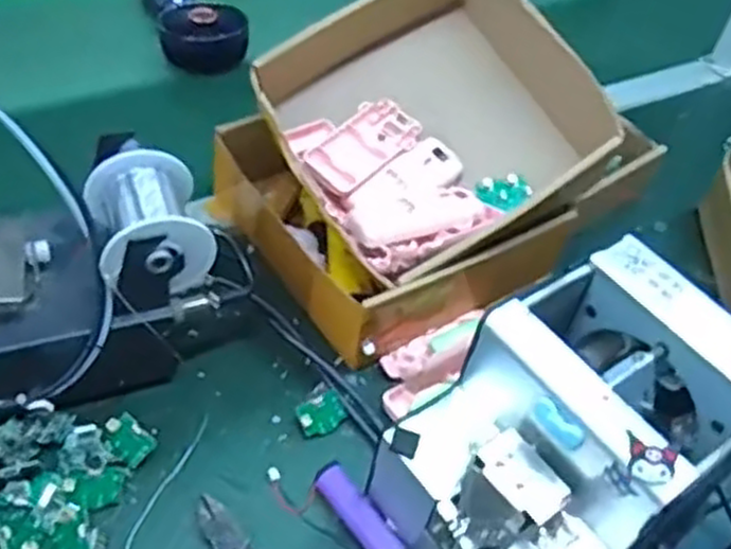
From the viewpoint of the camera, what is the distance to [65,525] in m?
0.456

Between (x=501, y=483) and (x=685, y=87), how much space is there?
0.601m

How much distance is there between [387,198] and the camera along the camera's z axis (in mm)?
572

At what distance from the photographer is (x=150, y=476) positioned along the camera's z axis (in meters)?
0.486

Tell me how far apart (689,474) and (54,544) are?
336mm

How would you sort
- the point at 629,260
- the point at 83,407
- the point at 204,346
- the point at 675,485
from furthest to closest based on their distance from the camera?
the point at 204,346, the point at 83,407, the point at 629,260, the point at 675,485

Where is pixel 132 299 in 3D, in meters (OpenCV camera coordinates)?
(-0.137, 0.014, 0.468)

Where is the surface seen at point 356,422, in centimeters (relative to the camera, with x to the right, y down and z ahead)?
(-0.6, 9.7, 52.8)

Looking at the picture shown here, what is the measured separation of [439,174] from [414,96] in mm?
75

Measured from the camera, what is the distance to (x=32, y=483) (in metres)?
0.469

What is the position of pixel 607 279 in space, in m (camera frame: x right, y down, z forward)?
(0.138, 0.003, 0.453)

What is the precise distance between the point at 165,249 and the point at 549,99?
319 millimetres

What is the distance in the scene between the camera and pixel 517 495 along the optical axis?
399mm

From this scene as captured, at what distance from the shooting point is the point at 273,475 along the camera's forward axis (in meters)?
0.497

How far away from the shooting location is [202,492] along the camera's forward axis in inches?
18.96

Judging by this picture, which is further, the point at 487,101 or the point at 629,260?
the point at 487,101

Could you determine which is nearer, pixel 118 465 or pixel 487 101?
pixel 118 465

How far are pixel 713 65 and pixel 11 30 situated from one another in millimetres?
758

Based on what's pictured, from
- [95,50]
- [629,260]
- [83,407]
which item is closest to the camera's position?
[629,260]

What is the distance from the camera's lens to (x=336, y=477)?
48.4 centimetres

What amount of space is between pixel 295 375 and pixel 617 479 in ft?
0.806

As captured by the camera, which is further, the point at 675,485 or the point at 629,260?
the point at 629,260

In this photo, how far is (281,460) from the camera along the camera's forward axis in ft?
1.661
